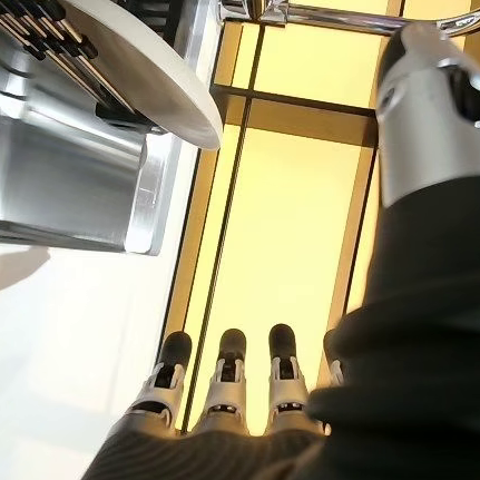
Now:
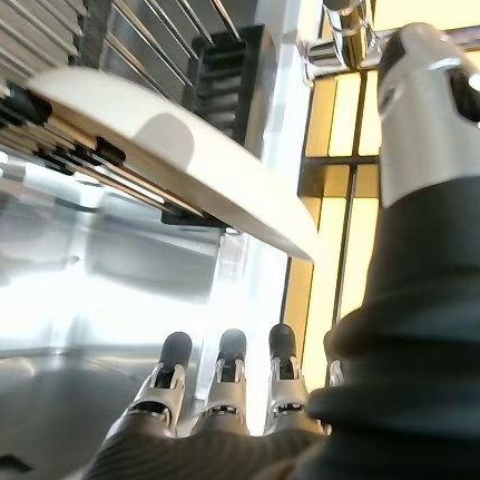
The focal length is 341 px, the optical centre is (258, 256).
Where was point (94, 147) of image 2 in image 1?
[80, 42]
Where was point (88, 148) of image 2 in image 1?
[77, 42]
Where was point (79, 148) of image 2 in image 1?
[68, 40]
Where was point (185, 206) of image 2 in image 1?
[122, 103]
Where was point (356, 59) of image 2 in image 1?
[257, 13]
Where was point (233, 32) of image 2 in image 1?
out of view
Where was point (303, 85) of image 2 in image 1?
[216, 22]
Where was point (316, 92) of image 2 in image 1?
[226, 32]
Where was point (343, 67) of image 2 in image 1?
[247, 16]
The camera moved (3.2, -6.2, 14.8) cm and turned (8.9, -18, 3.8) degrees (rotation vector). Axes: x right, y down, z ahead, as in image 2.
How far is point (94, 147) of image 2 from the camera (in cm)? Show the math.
Same point in image 1: (80, 42)
Lens distortion: small
Without the rotation = (80, 42) rotated by (-8.9, 18, -3.8) degrees = (199, 134)
Disparity in x = 199 − 94 = 105 px
Pixels from centre = 199 − 258 = -59 px
Depth = (focal length × move right − pixels from centre × move ahead) ÷ disparity = (341 × 3.2 − (-59) × 14.8) ÷ 105 = (1091.2 − (-873.2)) ÷ 105 = 1964.4 ÷ 105 = 18.7 cm
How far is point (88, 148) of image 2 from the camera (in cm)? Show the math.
Same point in image 1: (77, 42)
Lens distortion: small
Without the rotation = (77, 42) rotated by (-8.9, 18, -3.8) degrees = (197, 134)
Disparity in x = 197 − 88 = 109 px
Pixels from centre = 197 − 258 = -61 px
Depth = (focal length × move right − pixels from centre × move ahead) ÷ disparity = (341 × 3.2 − (-61) × 14.8) ÷ 109 = (1091.2 − (-902.8)) ÷ 109 = 1994 ÷ 109 = 18.3 cm
